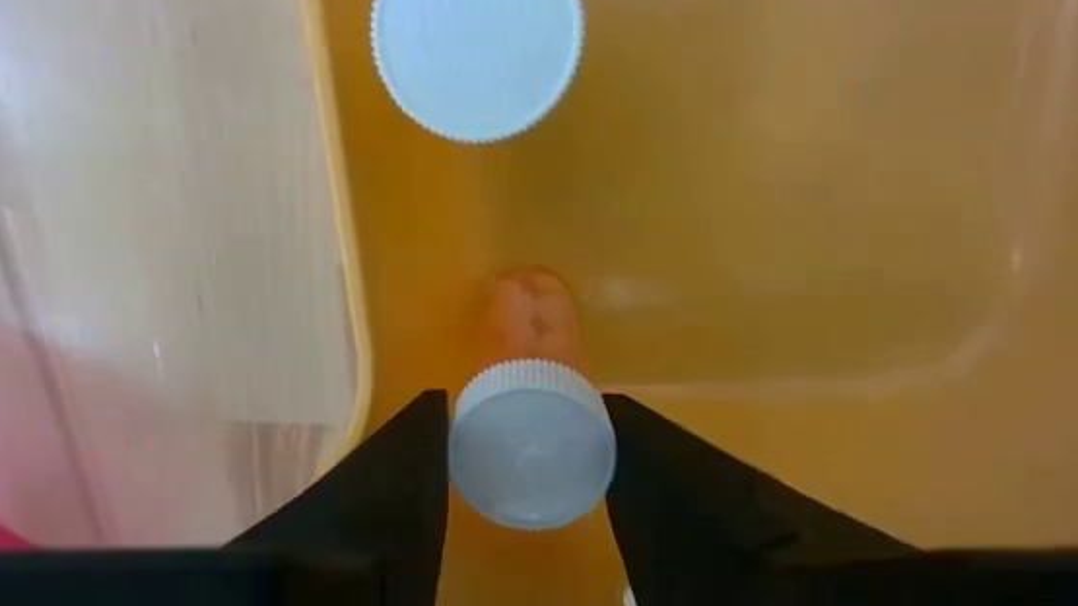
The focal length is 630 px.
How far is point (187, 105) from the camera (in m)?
0.15
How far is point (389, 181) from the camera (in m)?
0.15
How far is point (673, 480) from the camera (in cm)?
7.5
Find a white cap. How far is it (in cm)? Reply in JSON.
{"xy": [531, 439], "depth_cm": 9.2}
